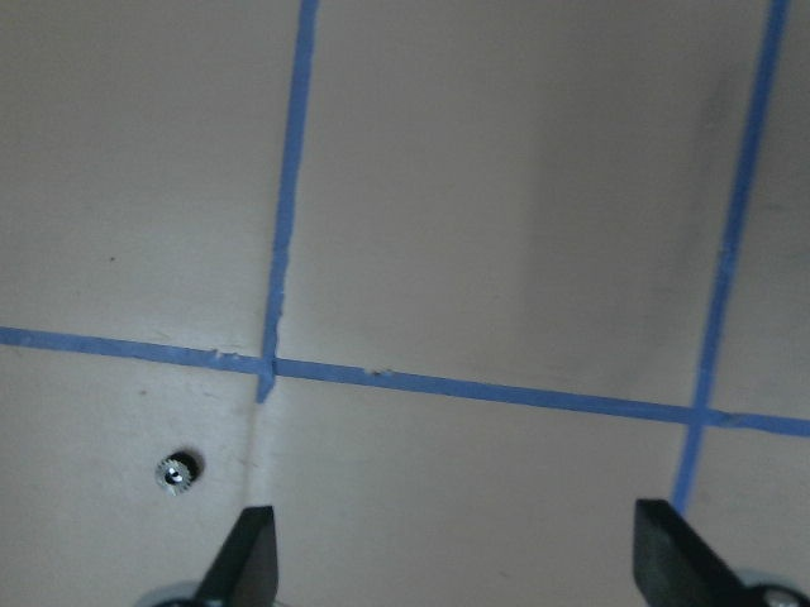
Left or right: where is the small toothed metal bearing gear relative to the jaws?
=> Left.
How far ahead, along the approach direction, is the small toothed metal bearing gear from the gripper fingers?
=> 18 cm.
